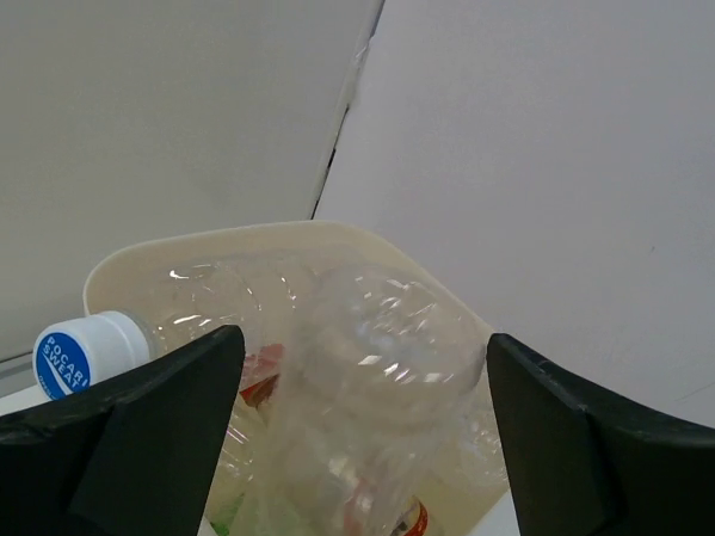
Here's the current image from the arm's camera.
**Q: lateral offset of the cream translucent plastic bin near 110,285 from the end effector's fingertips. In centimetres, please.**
left 12.0 centimetres

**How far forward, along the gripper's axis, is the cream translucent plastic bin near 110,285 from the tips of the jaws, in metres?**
0.055 metres

